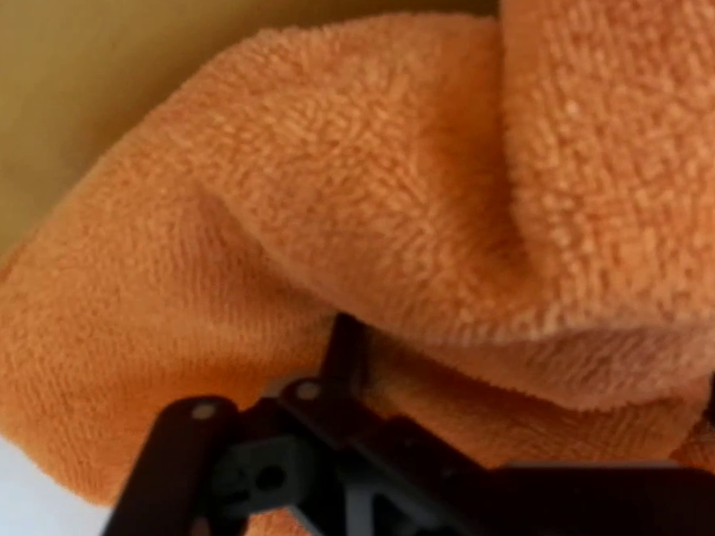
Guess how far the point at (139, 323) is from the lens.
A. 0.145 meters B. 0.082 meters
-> A
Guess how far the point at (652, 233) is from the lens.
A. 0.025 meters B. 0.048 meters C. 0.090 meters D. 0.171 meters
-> C
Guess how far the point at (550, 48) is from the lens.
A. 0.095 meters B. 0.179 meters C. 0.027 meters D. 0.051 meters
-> A
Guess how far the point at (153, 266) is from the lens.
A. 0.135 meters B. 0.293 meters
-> A
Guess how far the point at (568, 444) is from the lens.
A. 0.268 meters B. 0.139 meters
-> B
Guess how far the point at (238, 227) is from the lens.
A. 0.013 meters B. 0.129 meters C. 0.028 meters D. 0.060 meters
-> B
